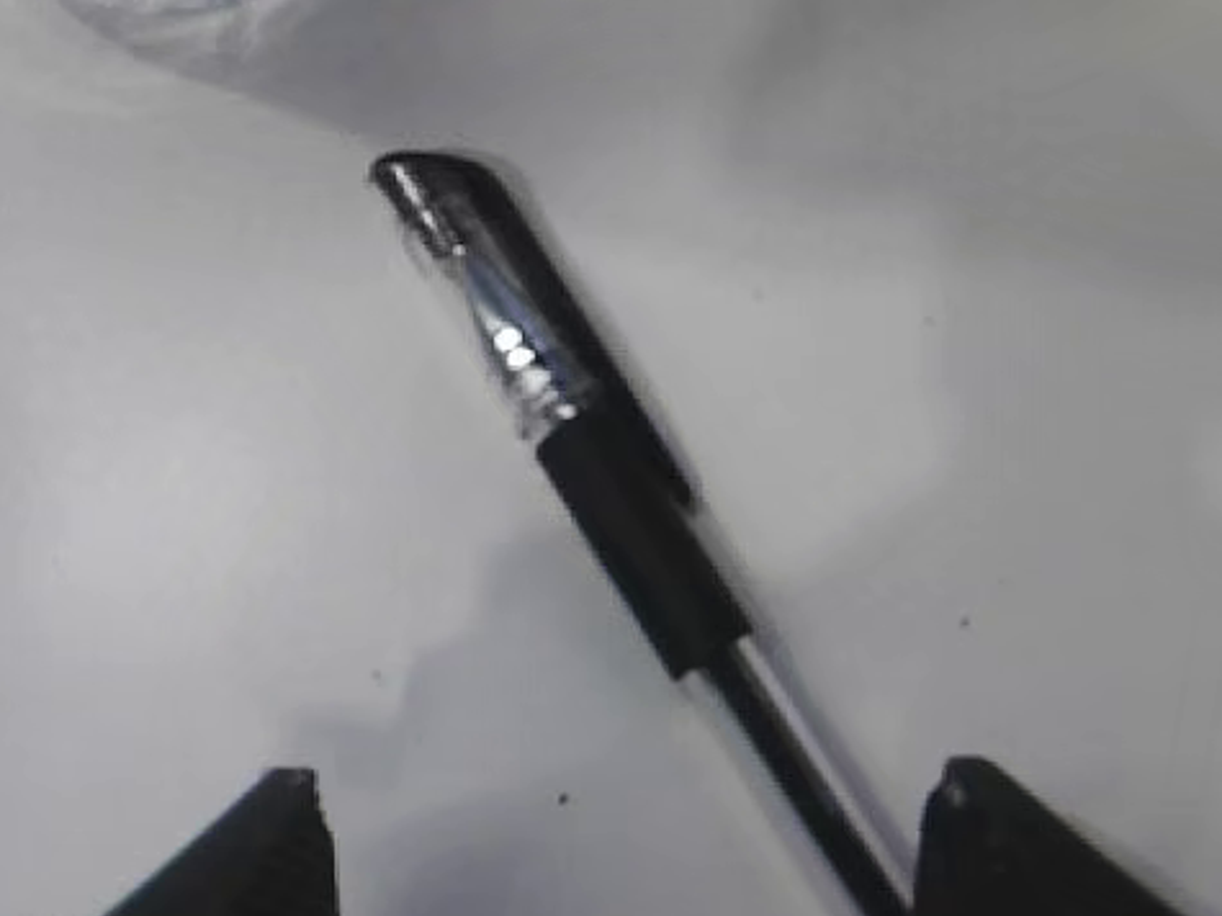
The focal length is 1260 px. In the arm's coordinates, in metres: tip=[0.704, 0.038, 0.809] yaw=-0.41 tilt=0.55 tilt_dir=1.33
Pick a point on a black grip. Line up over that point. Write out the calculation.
Black grip: pixel (641, 539)
Going straight down, the gripper lands at: (634, 784)
Error right in the picture: about 0.001 m
Error up in the picture: about 0.026 m
Picture right, in the arm's axes = (cos(yaw), sin(yaw)) = (cos(-0.41), sin(-0.41)) = (0.917, -0.399)
Picture up, in the arm's axes = (-sin(yaw), cos(yaw)) = (0.399, 0.917)
Move = error right * picture right + error up * picture up = 0.001 * (0.917, -0.399) + 0.026 * (0.399, 0.917) = (0.011, 0.023) m
Target = tip + move = (0.704, 0.038) + (0.011, 0.023) = (0.715, 0.061) m
Length of the move = sqrt(0.011^2 + 0.023^2) = 0.025 m
Lined up to begin with (within 0.02 m)? 0.025 >= 0.02, so no
